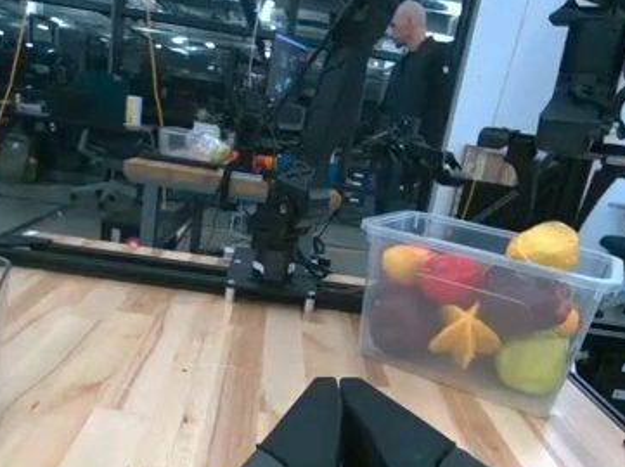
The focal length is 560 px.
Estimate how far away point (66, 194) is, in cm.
448.1
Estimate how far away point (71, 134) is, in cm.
448.0
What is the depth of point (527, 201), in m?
0.711
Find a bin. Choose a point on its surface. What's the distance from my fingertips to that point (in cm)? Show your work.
Where the fingertips would meet: at (345, 403), depth: about 11.0 cm
Bin: at (459, 291), depth: about 56.3 cm
Ahead = object depth - fingertip depth = 56.3 - 11.0 = 45.3 cm
Right of the fingertips: about 15.7 cm
Down from the fingertips: about -3.3 cm
Total distance = sqrt(ahead^2 + right^2 + down^2) = sqrt(45.3^2 + 15.7^2 + (-3.3)^2) = 48.1 cm
